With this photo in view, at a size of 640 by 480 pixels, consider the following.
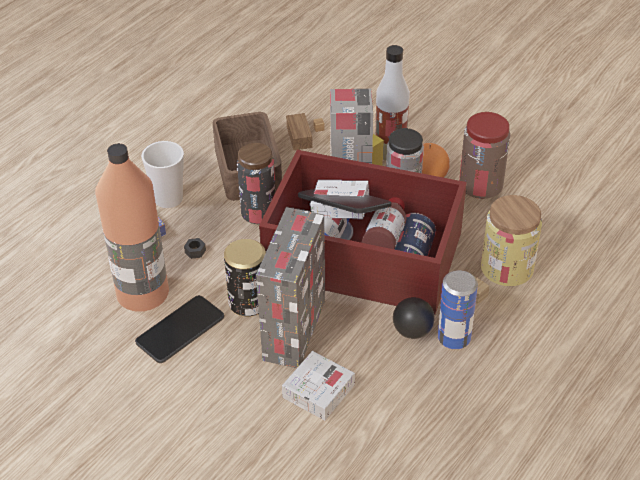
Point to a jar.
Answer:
(485, 154)

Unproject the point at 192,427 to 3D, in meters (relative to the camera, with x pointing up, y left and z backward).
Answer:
(-0.281, 0.191, -1.700)

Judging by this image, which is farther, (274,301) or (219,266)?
(219,266)

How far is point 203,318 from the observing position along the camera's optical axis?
72.58 inches

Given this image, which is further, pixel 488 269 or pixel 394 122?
pixel 394 122

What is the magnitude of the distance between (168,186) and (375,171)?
0.369 m

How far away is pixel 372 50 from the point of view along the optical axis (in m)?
2.382

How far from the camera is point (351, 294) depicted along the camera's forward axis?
188.2 cm

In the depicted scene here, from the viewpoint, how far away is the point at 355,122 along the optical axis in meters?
1.916

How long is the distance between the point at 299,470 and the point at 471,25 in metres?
1.184

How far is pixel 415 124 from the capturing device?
7.237ft

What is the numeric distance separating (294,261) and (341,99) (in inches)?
15.08

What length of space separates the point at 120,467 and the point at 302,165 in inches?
24.53

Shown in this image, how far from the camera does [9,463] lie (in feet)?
5.439

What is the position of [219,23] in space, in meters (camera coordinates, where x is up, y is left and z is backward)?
(0.470, 0.218, -2.460)

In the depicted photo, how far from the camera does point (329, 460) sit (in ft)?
5.432

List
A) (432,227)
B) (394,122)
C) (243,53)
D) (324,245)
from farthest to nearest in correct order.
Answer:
(243,53) → (394,122) → (432,227) → (324,245)

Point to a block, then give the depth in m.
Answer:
(299, 131), 2.150 m

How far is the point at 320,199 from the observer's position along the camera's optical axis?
6.130 feet
